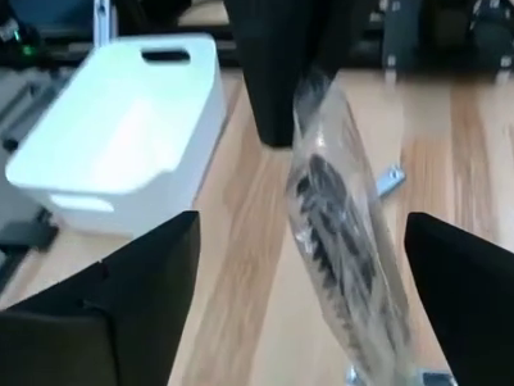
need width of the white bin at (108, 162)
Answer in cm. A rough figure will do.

Maybe 22 centimeters.

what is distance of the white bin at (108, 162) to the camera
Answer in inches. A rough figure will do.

Close to 17 inches.

